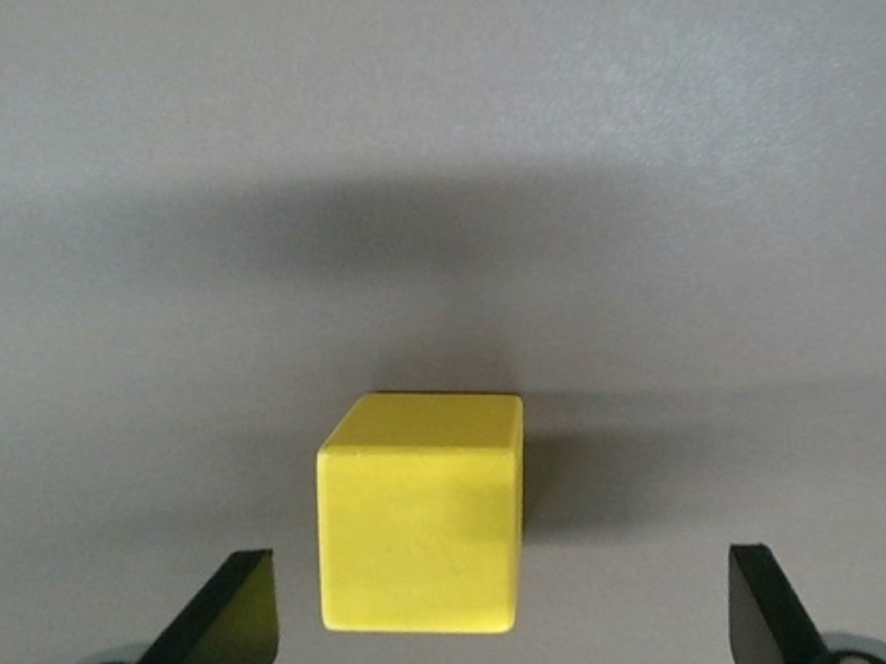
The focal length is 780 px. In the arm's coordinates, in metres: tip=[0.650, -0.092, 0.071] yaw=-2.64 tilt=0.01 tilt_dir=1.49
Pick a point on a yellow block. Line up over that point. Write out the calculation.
Yellow block: pixel (418, 467)
Spot straight below the gripper: (510, 503)
Gap right in the image ≈ -0.023 m
Gap up in the image ≈ 0.010 m
Image right, in the arm's axes = (cos(yaw), sin(yaw)) = (cos(-2.64), sin(-2.64)) = (-0.877, -0.481)
Image up, in the arm's axes = (-sin(yaw), cos(yaw)) = (0.481, -0.877)
Move = gap right * image right + gap up * image up = -0.023 * (-0.877, -0.481) + 0.010 * (0.481, -0.877) = (0.025, 0.002) m
Target = tip + move = (0.650, -0.092) + (0.025, 0.002) = (0.675, -0.090) m
Distance to move = sqrt(0.025^2 + 0.002^2) = 0.025 m
Already lined up (within 0.02 m)? 0.025 >= 0.02, so no
